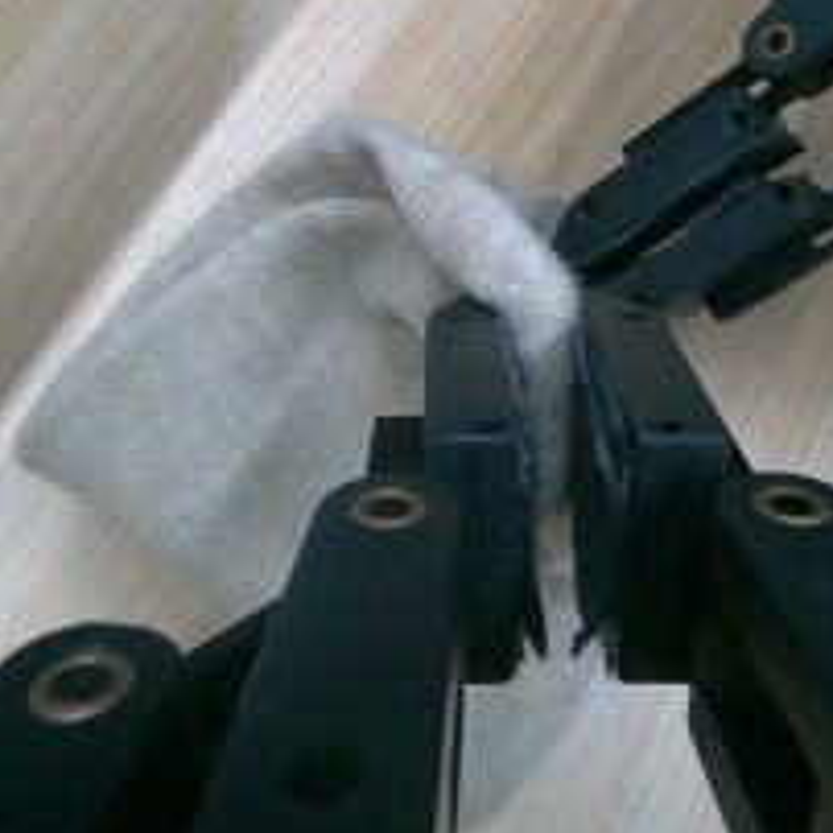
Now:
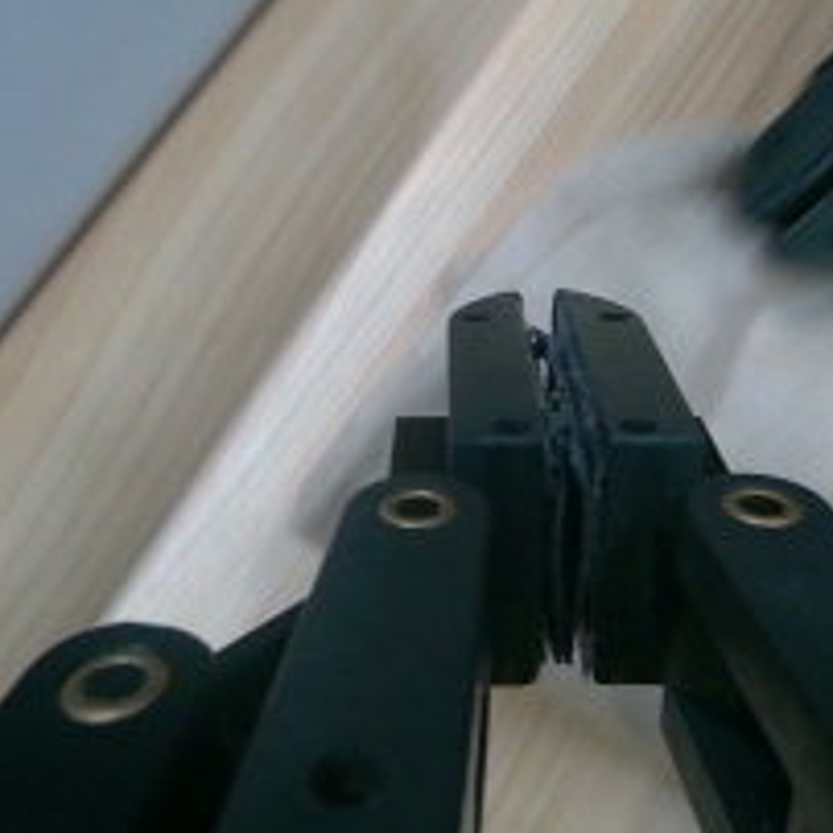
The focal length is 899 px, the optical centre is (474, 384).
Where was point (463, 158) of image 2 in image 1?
[263, 124]
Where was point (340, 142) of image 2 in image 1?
[133, 93]
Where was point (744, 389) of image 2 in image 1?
hidden
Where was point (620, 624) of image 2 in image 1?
on the gripper
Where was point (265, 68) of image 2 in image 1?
out of view
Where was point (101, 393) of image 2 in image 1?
out of view
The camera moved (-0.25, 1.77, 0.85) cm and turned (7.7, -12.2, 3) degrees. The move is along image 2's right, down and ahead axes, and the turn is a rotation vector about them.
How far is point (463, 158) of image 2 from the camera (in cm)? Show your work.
In image 1: (263, 124)
Lens distortion: small
With the camera's turn undone = (263, 124) rotated by (-7.7, 12.2, -3) degrees = (452, 262)
Shift in y = 262 - 158 = 104 px
Pixels from centre = 262 - 384 = -122 px
Depth = (focal length * move down - pixels from centre * move ahead) / shift = (899 * 1.77 - (-122) * 0.85) / 104 = (1591.23 - (-103.7)) / 104 = 1694.93 / 104 = 16.3 cm
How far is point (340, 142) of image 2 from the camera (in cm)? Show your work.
In image 1: (133, 93)
Lens distortion: small
With the camera's turn undone = (133, 93) rotated by (-7.7, 12.2, -3) degrees = (335, 246)
Shift in y = 246 - 142 = 104 px
Pixels from centre = 246 - 384 = -138 px
Depth = (focal length * move down - pixels from centre * move ahead) / shift = (899 * 1.77 - (-138) * 0.85) / 104 = (1591.23 - (-117.3)) / 104 = 1708.53 / 104 = 16.4 cm
